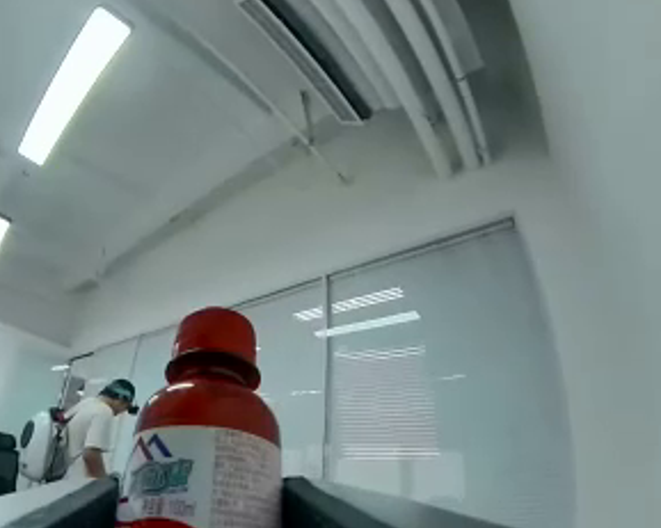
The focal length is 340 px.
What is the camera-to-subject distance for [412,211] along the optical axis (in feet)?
6.849

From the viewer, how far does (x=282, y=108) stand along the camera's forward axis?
7.841 feet

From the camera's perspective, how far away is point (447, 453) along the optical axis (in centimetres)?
141.5

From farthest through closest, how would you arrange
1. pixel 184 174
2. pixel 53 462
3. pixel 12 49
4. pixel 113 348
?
pixel 113 348 → pixel 184 174 → pixel 12 49 → pixel 53 462

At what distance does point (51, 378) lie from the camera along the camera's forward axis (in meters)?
3.715

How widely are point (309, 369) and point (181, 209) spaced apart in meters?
1.964

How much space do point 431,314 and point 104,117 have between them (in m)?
2.623

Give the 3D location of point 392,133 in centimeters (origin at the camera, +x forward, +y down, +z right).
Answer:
(245.0, -88.6, 44.7)

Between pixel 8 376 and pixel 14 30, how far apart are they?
14.446ft

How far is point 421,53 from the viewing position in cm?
146.7

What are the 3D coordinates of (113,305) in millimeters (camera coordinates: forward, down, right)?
(3856, 500, -2792)

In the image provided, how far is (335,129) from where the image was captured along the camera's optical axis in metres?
2.730

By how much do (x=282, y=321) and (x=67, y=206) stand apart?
104.63 inches

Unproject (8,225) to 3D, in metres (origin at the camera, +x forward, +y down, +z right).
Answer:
(2.155, -0.450, -2.746)

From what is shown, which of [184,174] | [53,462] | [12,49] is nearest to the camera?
[53,462]

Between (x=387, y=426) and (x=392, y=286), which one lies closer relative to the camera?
(x=387, y=426)

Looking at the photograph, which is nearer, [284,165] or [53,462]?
[53,462]

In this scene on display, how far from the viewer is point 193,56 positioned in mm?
1941

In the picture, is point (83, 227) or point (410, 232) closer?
point (410, 232)

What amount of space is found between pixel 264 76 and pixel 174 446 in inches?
98.41

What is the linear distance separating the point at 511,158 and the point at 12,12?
3.014 meters

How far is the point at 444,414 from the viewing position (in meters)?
1.506

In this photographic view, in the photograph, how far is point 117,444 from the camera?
2.518 meters
